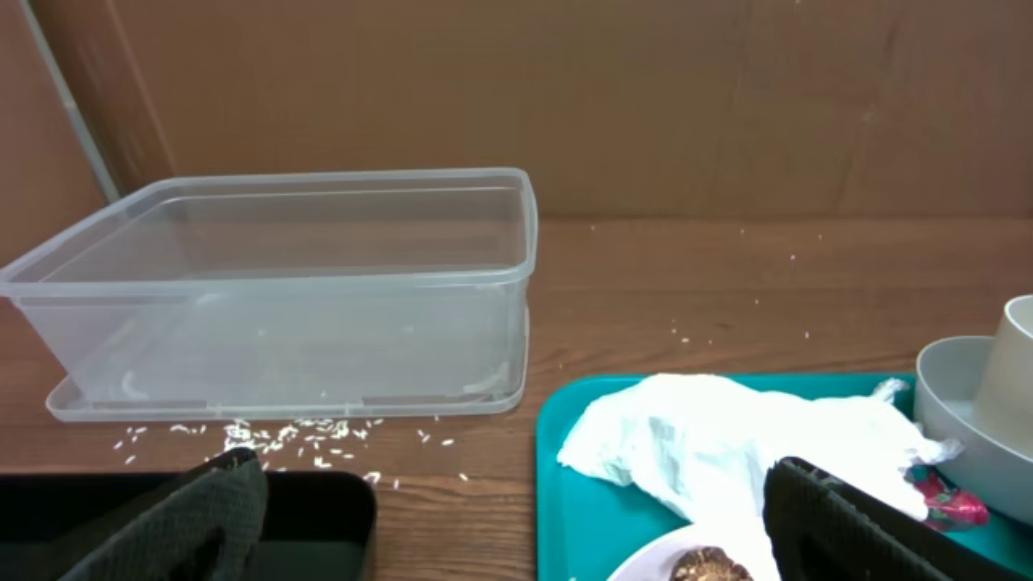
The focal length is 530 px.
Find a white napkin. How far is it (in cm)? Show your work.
Location: (686, 436)
Opposite edges: (562, 448), (959, 448)
Apparent span = 959 - 562 = 397 px
Physical span ≈ 20.2 cm
Distance from the camera = focal length * physical span / apparent span = 530 * 20.2 / 397 = 27.0 cm
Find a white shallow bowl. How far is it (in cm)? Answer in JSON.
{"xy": [991, 470], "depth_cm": 25.1}
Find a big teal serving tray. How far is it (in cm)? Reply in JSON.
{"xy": [601, 518], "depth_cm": 26.8}
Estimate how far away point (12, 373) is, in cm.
38.7
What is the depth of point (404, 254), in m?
0.465
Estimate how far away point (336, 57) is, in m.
0.540
